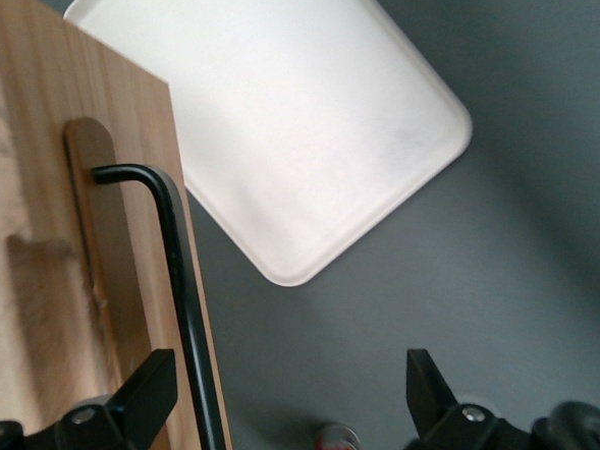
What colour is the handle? The handle is black.
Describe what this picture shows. A wooden piece with a bar handle stands beside a tray on a plain surface, with gripper fingers and the top of a small object along the bottom edge.
Under 9 cm from the camera, the black bar handle at (178, 283)? No
which is deeper the spot at (579, 70) or the spot at (187, 359) spot at (579, 70)
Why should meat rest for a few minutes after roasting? Resting helps the meat keep its juices when it is cut.
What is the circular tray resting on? The tray isn't circular but has straight sides with rounded corners, and it appears to rest on a plain flat surface.
